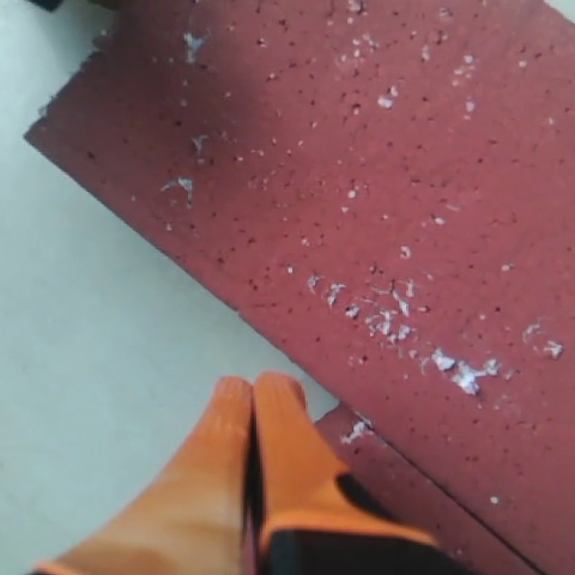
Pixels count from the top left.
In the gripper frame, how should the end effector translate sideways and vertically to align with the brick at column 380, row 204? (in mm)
The sideways and vertical offset from the gripper's axis to the brick at column 380, row 204 is 36 mm to the right and 30 mm up.
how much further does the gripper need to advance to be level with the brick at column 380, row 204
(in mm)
In the pointing direction, the distance still to close between the jaws and the brick at column 380, row 204 is 58 mm.
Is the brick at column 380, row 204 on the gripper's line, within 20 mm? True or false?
False
